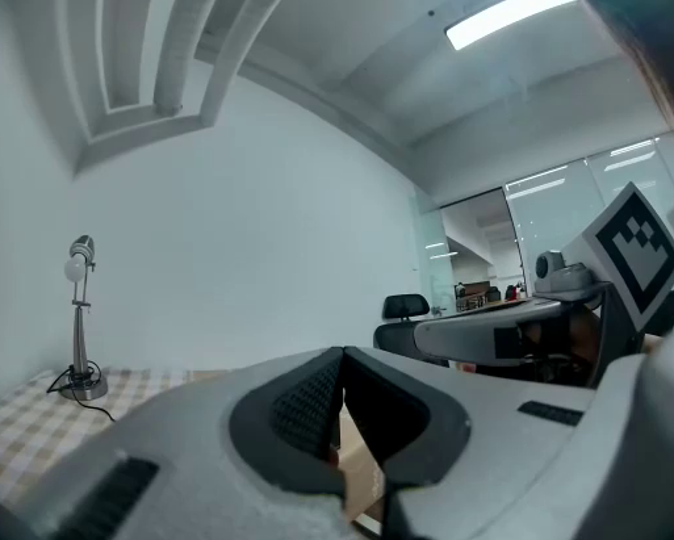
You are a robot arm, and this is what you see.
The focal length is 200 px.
1. camera to the point at (471,342) distance pls
Answer in a sentence.
Its depth is about 0.3ft.
2. camera to the point at (460,262) distance pls
Answer in a sentence.
Its depth is about 13.0ft.
3. camera to the point at (237,162) distance pls
Answer in a sentence.
Its depth is about 2.8ft.
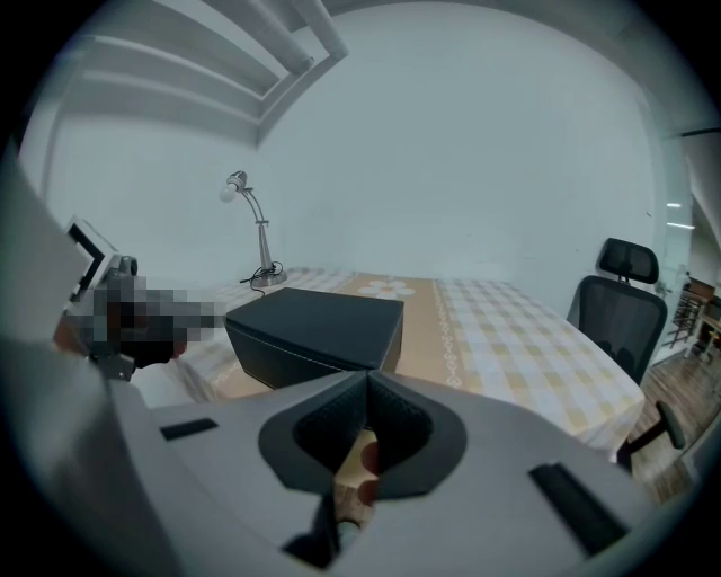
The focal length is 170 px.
4. camera to the point at (358,335) distance pls
Answer in a sentence.
Its depth is about 0.5ft.
5. camera to the point at (305,174) distance pls
Answer in a sentence.
Its depth is about 2.2ft.
6. camera to the point at (429,376) distance pls
Answer in a sentence.
Its depth is about 0.7ft.
